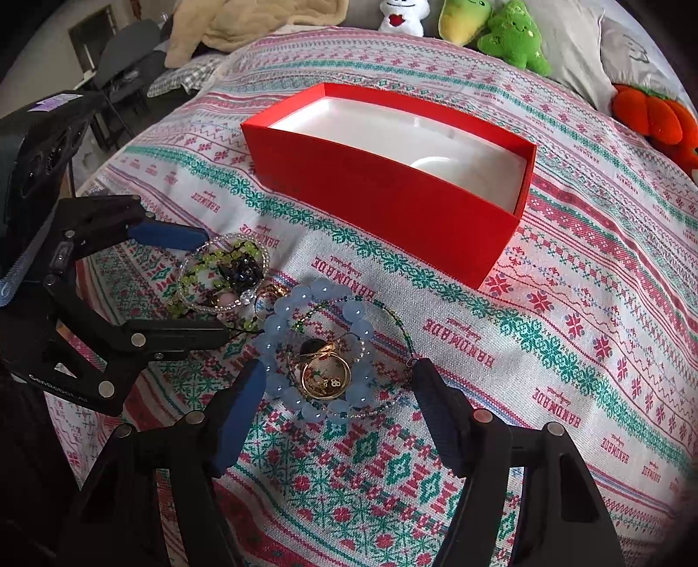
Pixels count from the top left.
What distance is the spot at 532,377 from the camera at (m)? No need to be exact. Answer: 0.11 meters or so.
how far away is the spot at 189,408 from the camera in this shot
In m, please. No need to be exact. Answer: About 0.11 meters.
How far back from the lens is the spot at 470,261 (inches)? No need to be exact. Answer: Depth: 5 inches.
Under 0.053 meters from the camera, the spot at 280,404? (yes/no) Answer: no
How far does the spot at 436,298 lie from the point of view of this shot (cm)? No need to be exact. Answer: I'd estimate 13 centimeters.
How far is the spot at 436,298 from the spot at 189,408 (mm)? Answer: Straight line: 141 millimeters.
